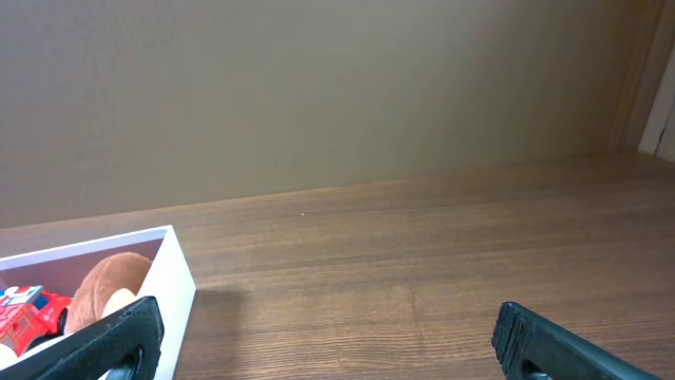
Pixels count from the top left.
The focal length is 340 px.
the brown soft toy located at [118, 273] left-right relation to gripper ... left
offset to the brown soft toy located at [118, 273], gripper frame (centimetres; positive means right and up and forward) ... (-20.5, -13.6, 18.6)
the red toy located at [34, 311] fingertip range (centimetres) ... 37.9
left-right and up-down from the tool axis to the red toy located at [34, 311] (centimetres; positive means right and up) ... (-29.0, -17.2)
